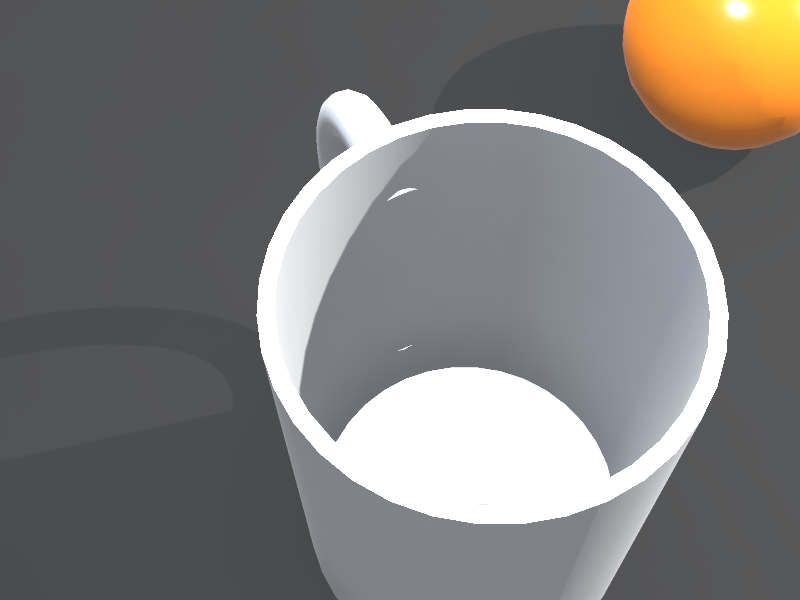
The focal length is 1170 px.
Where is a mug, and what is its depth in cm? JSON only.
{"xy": [484, 351], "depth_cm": 29.4}
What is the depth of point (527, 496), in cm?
28.6
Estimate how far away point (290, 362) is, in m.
0.217
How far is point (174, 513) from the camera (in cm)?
29.0
